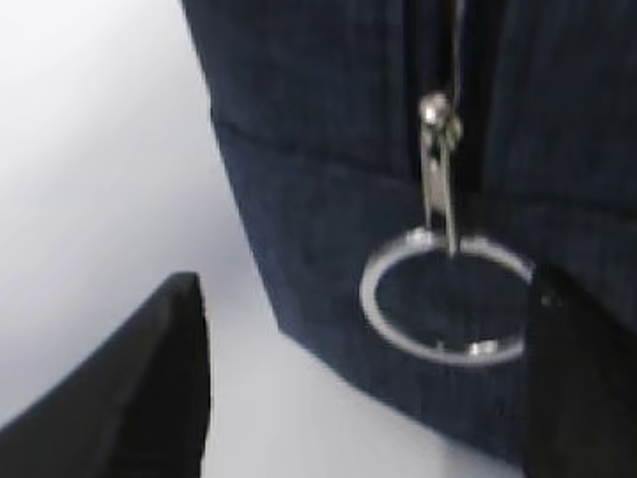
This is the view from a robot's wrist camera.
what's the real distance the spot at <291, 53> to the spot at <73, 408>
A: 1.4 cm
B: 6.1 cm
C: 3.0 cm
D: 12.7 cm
B
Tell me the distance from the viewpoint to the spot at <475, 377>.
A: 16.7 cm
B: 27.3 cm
A
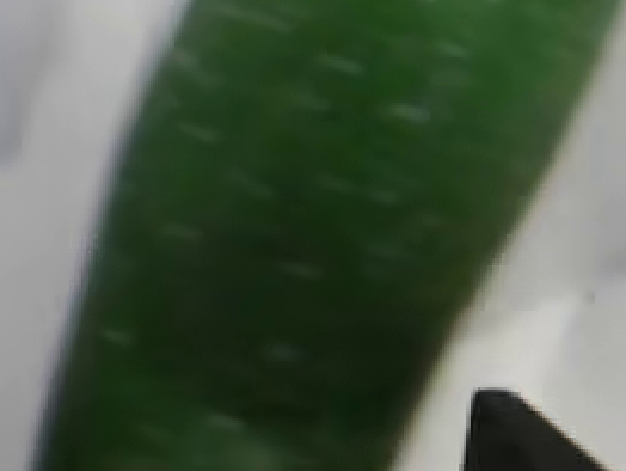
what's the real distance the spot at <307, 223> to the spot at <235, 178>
0.9 cm
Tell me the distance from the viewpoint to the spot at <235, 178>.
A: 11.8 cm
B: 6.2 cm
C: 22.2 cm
A
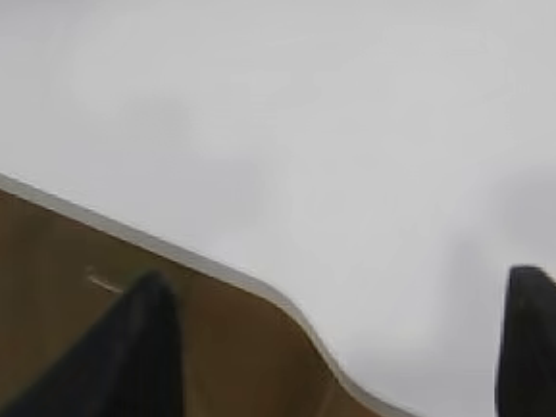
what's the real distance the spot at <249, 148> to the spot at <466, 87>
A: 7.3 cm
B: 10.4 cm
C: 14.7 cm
B
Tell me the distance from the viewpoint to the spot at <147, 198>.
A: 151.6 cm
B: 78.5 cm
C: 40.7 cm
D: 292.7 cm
C
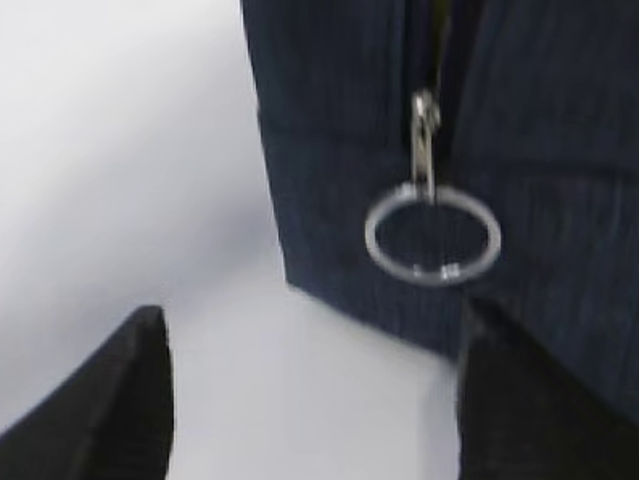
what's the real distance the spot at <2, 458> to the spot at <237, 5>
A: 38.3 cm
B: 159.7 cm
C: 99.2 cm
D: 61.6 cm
A
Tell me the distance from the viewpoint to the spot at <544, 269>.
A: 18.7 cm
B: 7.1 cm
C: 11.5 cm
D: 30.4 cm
A
